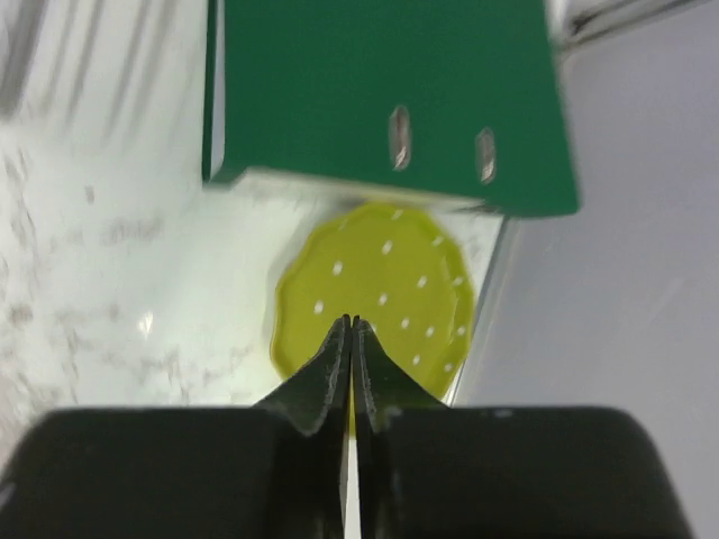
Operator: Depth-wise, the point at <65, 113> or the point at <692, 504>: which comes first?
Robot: The point at <65, 113> is closest.
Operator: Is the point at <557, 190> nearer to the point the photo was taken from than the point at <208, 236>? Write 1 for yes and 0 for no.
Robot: 0
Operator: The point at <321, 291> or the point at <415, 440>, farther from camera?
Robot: My answer is the point at <321, 291>.
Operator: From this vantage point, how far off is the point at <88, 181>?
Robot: Maybe 275 millimeters.
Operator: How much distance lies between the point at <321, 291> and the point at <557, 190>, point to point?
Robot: They're about 228 millimeters apart.
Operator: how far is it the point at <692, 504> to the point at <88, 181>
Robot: approx 469 millimeters
